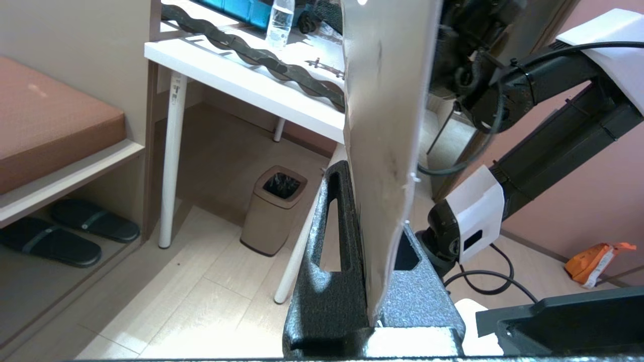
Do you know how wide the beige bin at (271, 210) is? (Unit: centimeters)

16.8

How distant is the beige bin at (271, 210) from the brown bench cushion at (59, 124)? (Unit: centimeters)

65.1

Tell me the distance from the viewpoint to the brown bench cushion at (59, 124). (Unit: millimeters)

731

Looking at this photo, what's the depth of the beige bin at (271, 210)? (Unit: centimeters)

117.5

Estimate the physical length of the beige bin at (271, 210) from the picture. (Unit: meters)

0.350

